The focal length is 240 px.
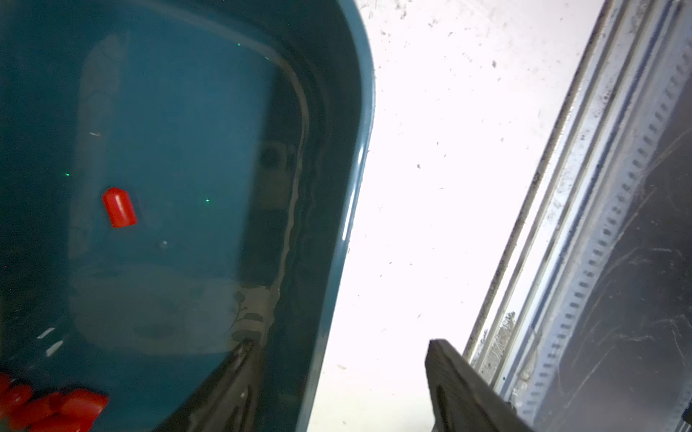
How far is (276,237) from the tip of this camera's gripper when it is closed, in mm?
77

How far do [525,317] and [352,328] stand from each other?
0.174 meters

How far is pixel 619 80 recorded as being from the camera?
0.677ft

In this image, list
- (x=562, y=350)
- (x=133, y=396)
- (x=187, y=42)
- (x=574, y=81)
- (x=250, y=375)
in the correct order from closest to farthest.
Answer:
(x=250, y=375) → (x=187, y=42) → (x=133, y=396) → (x=574, y=81) → (x=562, y=350)

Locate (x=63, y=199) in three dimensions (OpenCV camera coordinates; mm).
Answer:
(-135, -7, 116)

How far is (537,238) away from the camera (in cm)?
21.7

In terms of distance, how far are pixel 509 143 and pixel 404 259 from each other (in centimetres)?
12.0

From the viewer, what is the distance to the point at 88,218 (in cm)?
12.0

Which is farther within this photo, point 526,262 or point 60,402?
point 526,262

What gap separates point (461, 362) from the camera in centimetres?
7.8

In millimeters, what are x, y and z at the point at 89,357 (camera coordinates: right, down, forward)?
(-141, 74, 133)

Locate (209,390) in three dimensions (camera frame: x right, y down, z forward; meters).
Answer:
(-0.038, 0.047, 0.068)

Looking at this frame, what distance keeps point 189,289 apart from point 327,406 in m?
0.137

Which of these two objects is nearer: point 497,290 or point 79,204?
point 79,204

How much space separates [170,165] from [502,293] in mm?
268

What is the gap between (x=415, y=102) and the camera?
6.28 inches

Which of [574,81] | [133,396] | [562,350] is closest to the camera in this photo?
[133,396]

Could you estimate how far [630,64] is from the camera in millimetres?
206

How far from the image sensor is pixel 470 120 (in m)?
0.175

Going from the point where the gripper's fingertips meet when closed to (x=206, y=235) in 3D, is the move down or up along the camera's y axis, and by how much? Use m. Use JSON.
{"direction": "up", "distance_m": 0.039}

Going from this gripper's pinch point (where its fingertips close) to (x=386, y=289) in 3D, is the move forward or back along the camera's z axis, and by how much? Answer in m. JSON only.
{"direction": "forward", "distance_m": 0.089}

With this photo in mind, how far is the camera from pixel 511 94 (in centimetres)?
18.1

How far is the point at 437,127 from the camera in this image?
6.64 inches

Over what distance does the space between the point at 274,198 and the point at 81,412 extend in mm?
147

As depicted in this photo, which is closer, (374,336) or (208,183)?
(208,183)

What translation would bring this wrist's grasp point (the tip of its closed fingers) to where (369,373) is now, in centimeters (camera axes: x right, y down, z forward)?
(2.1, 7.1, 10.1)

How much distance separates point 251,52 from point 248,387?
142 millimetres
